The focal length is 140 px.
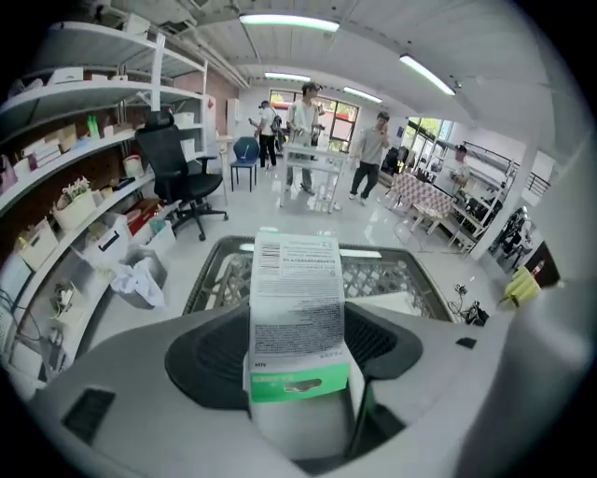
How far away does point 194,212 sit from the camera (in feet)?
4.045

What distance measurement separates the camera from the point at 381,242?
1629mm

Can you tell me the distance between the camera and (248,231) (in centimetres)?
139.7

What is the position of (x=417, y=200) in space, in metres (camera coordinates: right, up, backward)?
(1.850, 0.569, -1.748)

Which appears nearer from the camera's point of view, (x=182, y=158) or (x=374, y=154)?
(x=182, y=158)

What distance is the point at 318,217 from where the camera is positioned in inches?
72.16

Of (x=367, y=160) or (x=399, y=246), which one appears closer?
(x=399, y=246)

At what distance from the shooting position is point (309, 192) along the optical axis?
242.0 cm

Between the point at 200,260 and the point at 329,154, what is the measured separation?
5.529ft

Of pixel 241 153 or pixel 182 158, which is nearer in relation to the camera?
pixel 182 158

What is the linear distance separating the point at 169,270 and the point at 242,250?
1.065m

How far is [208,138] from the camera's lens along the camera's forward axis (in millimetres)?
1765

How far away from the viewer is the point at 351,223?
184.8cm

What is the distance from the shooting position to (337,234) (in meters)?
1.600

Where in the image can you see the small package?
[296,316]

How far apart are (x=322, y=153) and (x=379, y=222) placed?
1.355 m

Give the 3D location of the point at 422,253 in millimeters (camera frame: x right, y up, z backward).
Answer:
(1734, -230, -1575)

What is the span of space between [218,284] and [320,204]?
79.75 inches
